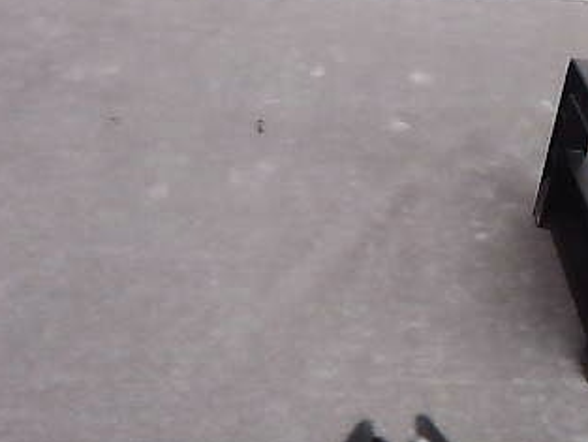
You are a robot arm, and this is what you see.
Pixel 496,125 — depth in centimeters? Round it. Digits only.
49

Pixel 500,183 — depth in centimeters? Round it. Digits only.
43

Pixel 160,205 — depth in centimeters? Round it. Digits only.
40

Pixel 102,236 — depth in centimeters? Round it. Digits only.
37

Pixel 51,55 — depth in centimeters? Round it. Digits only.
54

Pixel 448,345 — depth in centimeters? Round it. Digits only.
32

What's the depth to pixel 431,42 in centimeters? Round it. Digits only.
60

